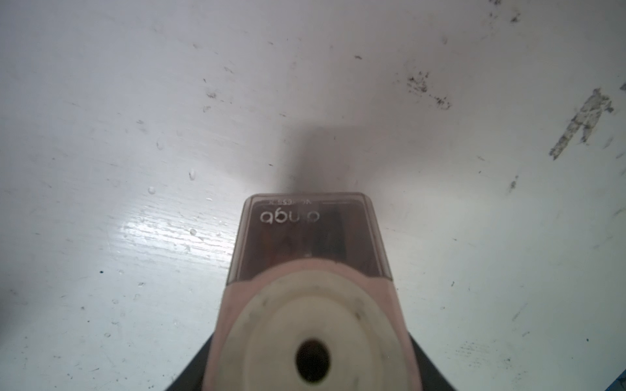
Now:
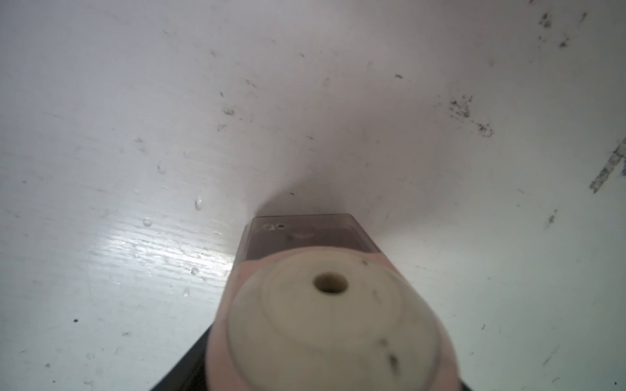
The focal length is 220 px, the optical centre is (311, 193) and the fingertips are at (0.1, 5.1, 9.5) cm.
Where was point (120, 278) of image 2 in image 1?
[133, 237]
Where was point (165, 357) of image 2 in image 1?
[174, 304]
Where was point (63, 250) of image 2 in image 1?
[87, 214]
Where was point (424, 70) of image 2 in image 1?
[382, 50]
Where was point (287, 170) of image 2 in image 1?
[265, 144]
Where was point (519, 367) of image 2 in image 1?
[489, 322]
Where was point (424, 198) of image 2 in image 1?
[389, 167]
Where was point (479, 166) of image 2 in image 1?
[439, 137]
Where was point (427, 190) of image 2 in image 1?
[391, 159]
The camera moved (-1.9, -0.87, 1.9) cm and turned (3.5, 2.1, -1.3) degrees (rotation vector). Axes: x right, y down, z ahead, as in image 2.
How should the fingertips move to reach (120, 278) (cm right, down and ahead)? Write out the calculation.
Same point in image 1: (133, 237)
Lens distortion: small, but non-square pixels can throw off triangulation
Depth ≈ 10.8 cm
Right of the camera ≈ -9.4 cm
Down from the camera ≈ 3.9 cm
Offset = (right, down, depth) - fingertips = (-9.4, 3.9, 10.8) - (0.1, 5.1, 9.5) = (-9.5, -1.2, 1.3) cm
If I closed now, would that point be between the fingertips? no
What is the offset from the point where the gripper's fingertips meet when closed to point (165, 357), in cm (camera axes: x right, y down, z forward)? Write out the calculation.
Same point in image 1: (174, 304)
Lens distortion: small
Without the rotation = (174, 304) rotated by (-3.5, -2.1, 1.3) degrees = (155, 321)
Shift in y = 321 - 357 = -36 px
Pixels from centre = 321 - 193 = 128 px
Depth = (focal length · move down - pixels from centre · move ahead) / shift = (220 · (-0.87) - 128 · 1.9) / (-36) = (-191.4 - 243.2) / (-36) = -434.6 / (-36) = 12.1 cm
Right of the camera ≈ -8.1 cm
Down from the camera ≈ 8.5 cm
Offset = (right, down, depth) - fingertips = (-8.1, 8.5, 12.1) - (0.1, 5.1, 9.5) = (-8.2, 3.4, 2.6) cm
If I closed now, would that point be between the fingertips? no
